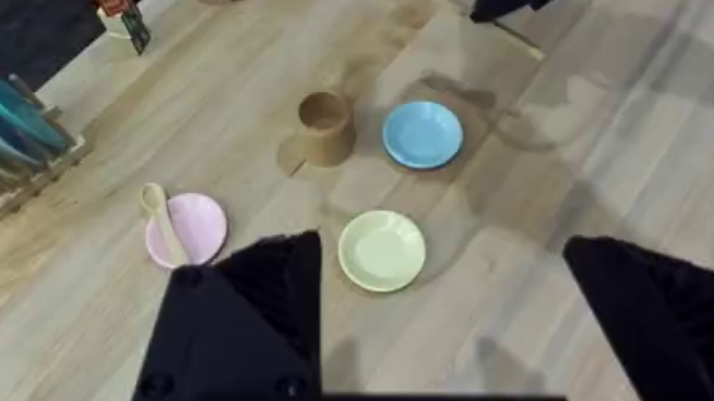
Kindly provide the distance between the point at (284, 202) and the spoon at (161, 220). Report lengths in cm. Say it as you would aloud.
=> Twelve centimetres.
Can you tell me whether the point at (667, 24) or the spoon at (161, 220) is closer to the camera?
=> The spoon at (161, 220).
Depth check: is the point at (310, 201) in front of the point at (359, 391) from the camera's point of view? (Y/N)
=> N.
camera to the point at (263, 173) distance pls
Report lengths in cm. Say it as you would aloud.
=> Fifty-five centimetres.
At what distance from the camera does the point at (97, 226) appear? Report lengths in cm. Say it as you would aloud.
=> Fifty-three centimetres.
